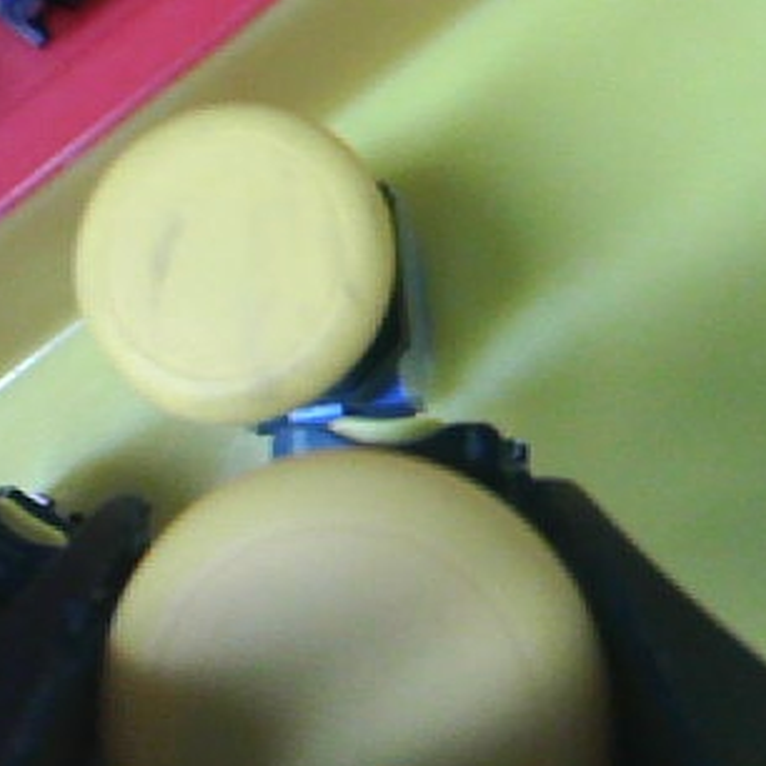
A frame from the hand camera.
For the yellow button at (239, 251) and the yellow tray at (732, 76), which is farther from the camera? yellow tray
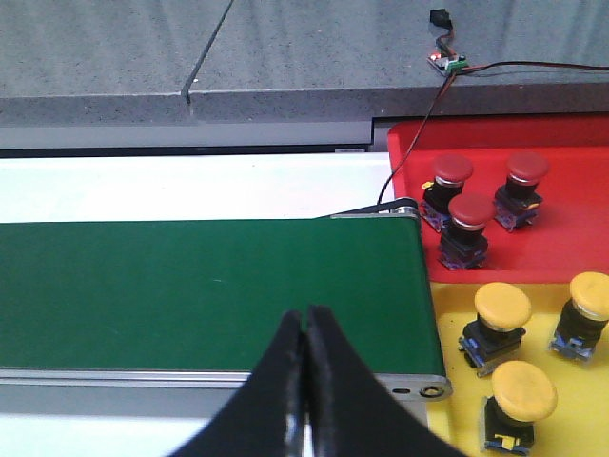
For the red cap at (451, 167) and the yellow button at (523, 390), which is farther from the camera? red cap
